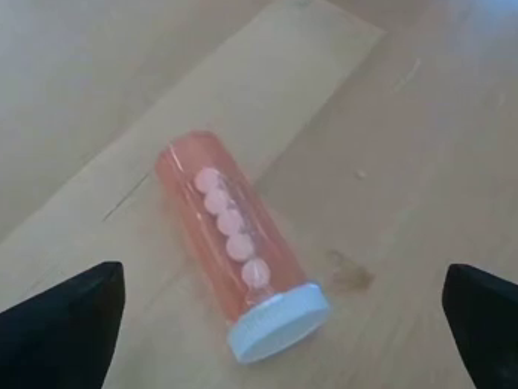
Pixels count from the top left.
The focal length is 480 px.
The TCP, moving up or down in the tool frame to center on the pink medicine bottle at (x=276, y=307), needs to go 1.0 cm down.
